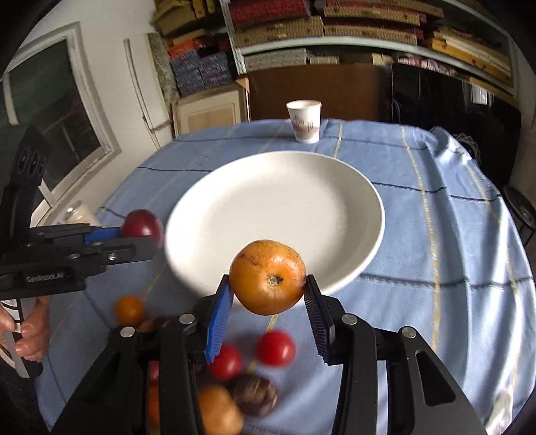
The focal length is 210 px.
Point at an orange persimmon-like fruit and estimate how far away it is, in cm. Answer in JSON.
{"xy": [267, 274], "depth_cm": 10.6}
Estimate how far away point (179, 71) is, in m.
1.17
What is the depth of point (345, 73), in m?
0.85
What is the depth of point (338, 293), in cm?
18.2
